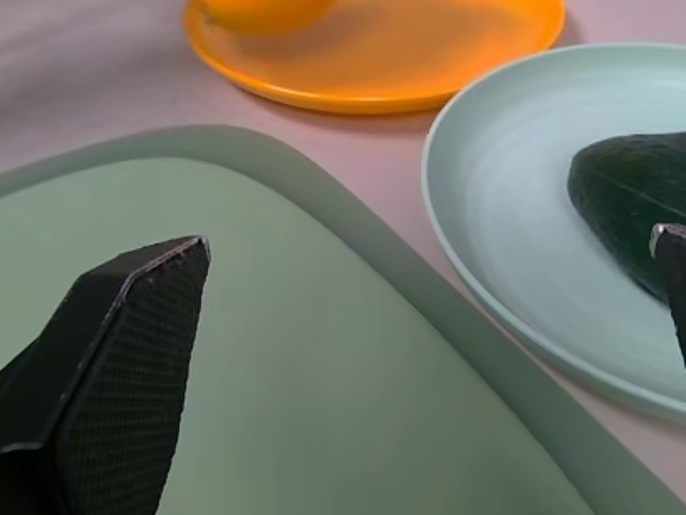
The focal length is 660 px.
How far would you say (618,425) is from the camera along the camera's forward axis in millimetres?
183

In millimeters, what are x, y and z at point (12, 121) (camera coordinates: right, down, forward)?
(-152, -63, 305)

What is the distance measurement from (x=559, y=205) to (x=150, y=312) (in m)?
0.193

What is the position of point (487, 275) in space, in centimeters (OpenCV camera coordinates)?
(4.8, 0.6, 22.0)

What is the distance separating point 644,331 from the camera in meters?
0.200

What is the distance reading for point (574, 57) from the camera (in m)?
0.291

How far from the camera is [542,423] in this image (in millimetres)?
186

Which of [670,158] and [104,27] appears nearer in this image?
[670,158]

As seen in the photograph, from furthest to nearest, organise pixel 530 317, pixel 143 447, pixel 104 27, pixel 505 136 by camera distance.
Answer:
1. pixel 104 27
2. pixel 505 136
3. pixel 530 317
4. pixel 143 447

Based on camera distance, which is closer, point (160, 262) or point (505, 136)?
point (160, 262)

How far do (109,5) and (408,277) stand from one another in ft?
0.909

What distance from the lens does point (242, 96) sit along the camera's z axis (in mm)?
310

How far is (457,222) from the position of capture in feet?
0.773

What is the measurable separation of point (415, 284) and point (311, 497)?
0.259 feet

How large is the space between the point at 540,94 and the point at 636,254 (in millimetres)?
102

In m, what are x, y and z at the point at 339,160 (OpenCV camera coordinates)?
(-0.001, -0.040, 0.271)

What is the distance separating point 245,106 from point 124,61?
8.4cm

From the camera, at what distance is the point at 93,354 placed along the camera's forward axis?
0.222 feet

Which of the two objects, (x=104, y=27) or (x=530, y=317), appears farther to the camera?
(x=104, y=27)

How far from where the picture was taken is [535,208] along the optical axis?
0.240 metres

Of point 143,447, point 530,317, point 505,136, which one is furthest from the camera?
point 505,136

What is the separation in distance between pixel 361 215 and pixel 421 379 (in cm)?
7.4

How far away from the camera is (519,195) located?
24.4cm
